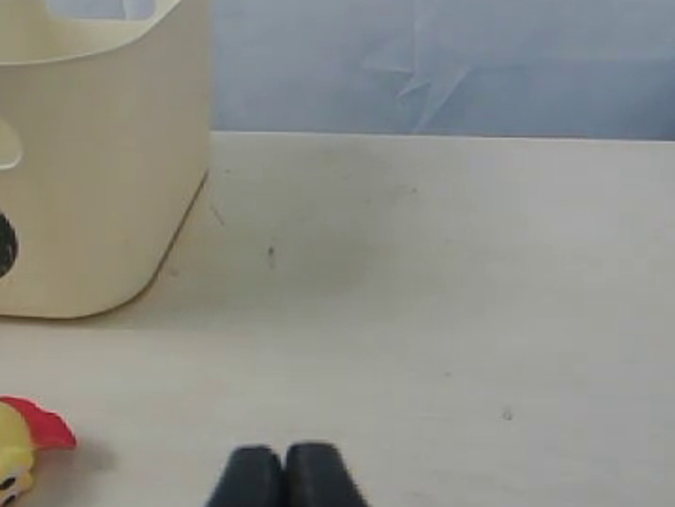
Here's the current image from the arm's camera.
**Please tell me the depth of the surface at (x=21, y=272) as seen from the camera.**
46 cm

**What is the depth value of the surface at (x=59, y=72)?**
40 cm

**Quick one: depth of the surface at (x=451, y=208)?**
59 cm

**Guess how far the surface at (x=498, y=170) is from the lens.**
64 cm

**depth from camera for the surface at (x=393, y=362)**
45 cm

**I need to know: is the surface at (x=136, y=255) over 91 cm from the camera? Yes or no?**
No

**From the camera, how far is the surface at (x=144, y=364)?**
45 cm

